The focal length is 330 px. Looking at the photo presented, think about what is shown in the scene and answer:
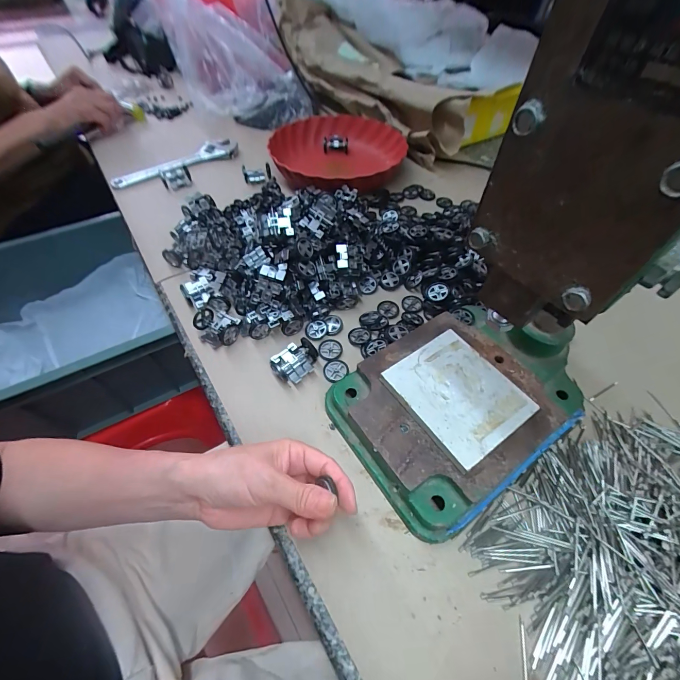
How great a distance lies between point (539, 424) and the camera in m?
0.289

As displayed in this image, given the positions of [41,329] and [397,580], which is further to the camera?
[41,329]

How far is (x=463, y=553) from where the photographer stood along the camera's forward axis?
0.878ft

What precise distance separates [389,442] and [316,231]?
27.3 cm

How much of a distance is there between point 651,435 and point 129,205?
0.759m

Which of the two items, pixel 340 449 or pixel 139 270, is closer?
pixel 340 449

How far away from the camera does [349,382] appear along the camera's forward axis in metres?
0.328

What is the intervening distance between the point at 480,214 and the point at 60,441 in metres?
0.388

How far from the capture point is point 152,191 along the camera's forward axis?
0.573 meters

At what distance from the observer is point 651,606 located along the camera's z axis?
9.42 inches

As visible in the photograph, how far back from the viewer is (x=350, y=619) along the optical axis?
24.7 cm

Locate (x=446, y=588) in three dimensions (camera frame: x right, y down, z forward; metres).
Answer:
(0.082, 0.191, 0.254)

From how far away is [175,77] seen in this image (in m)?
0.855

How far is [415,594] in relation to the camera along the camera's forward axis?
0.252m

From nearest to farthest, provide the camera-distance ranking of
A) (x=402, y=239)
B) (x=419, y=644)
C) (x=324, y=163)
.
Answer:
(x=419, y=644) < (x=402, y=239) < (x=324, y=163)

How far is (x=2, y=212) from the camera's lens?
2.078 feet

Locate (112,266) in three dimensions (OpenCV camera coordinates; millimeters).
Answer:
(-481, -156, 697)

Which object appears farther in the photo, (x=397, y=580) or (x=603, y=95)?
(x=397, y=580)

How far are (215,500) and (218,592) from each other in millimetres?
283

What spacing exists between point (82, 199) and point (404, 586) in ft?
2.721

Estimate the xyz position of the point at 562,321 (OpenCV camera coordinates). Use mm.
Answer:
(125, -10, 186)

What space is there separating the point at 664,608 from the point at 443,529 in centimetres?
15.9

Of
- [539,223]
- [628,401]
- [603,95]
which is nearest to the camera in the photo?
[603,95]
